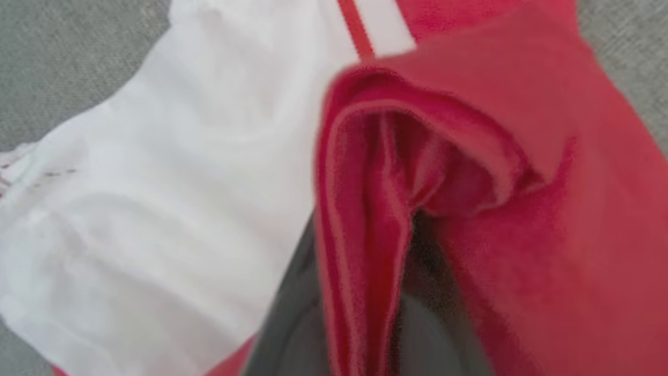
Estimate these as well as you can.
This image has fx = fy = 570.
1. Estimate the camera's range to pixel [187, 138]. Measure in cm.
~14 centimeters.
2. Distance, pixel [254, 119] to pixel [179, 169] (cm)?
~2 centimeters.
3. distance camera pixel [237, 167]
Measure in cm.
~14 centimeters.
4. At what distance from the camera does pixel [254, 119] appear (cm)?
~13 centimeters.
